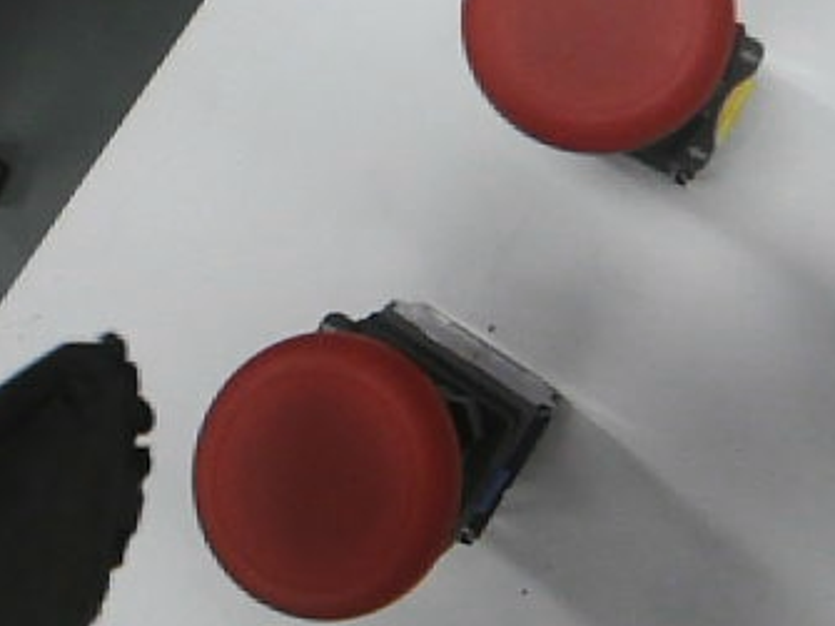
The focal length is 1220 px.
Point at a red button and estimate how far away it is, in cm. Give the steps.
Location: (327, 465)
Edges: (327, 335), (327, 619)
Size in pixels = 619 - 335 = 284 px
Actual size ≈ 3.8 cm
Depth = focal length · actual size / size in pixels = 1220 · 3.8 / 284 = 16.3 cm
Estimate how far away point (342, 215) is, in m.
0.250
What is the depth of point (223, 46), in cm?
25.8
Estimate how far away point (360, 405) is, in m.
0.169
